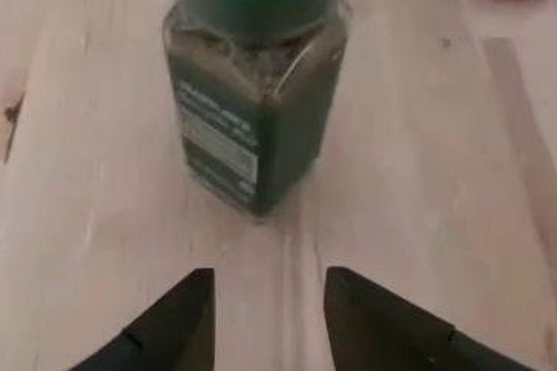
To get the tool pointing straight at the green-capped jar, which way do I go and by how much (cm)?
left 0.2 cm; up 4.6 cm

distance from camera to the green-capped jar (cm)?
approx. 12.8 cm

